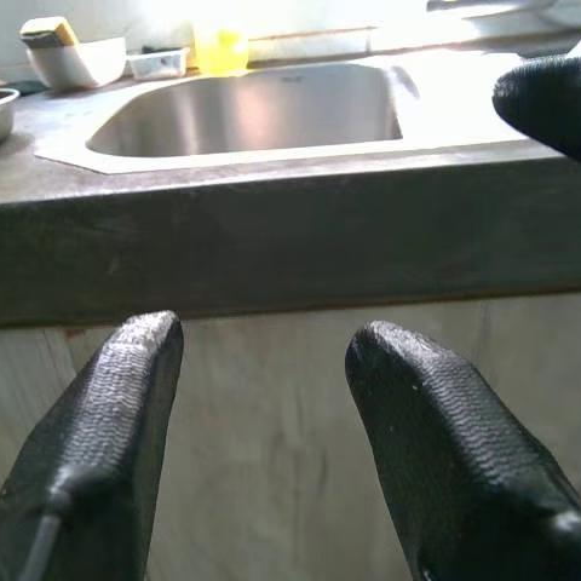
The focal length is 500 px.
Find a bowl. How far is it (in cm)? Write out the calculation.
Pixel: (87, 65)
Edge pixels: (35, 70), (125, 60)
Span in the image = √((125 - 35)² + (70 - 60)²) = 91 px
True span ≈ 11.8 cm
Distance = focal length × true span / span in the image = 500 × 11.8 / 91 = 64.8 cm
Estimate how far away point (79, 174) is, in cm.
29.4
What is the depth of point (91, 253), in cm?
27.1
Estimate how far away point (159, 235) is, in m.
0.263
